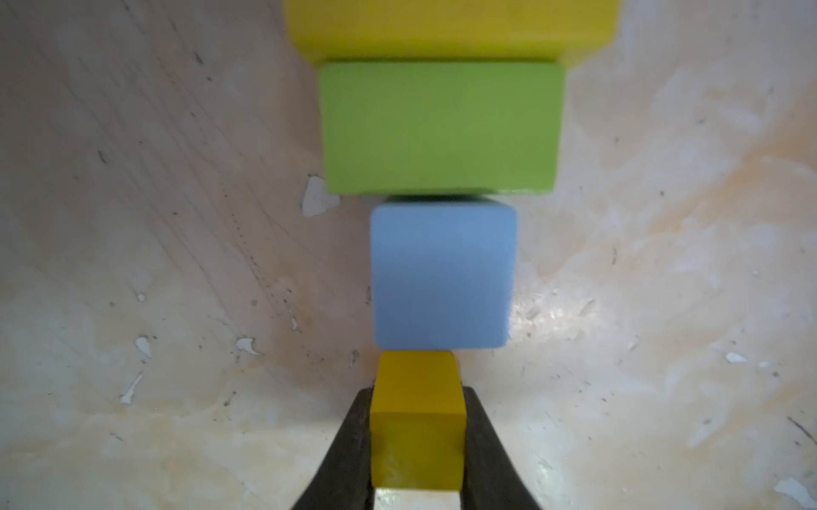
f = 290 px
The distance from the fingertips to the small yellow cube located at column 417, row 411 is 0.028 m.
